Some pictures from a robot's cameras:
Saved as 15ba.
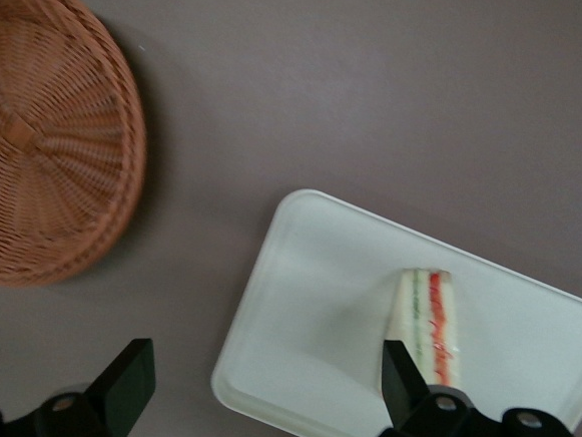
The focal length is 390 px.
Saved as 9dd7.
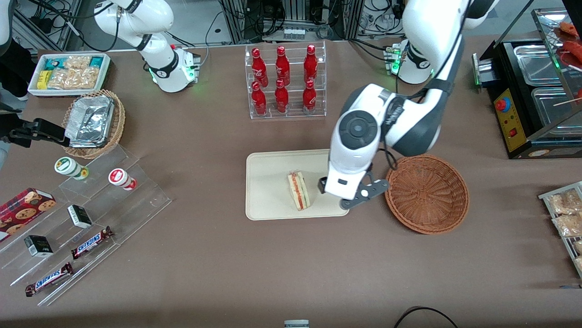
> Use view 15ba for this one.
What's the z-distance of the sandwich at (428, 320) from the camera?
363mm.
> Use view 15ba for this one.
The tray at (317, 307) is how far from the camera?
413mm.
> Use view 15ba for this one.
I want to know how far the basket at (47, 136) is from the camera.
394mm.
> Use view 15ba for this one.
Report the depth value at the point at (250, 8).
368mm.
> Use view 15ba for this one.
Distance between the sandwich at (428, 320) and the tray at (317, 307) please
113mm.
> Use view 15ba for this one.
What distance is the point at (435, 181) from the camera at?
379mm.
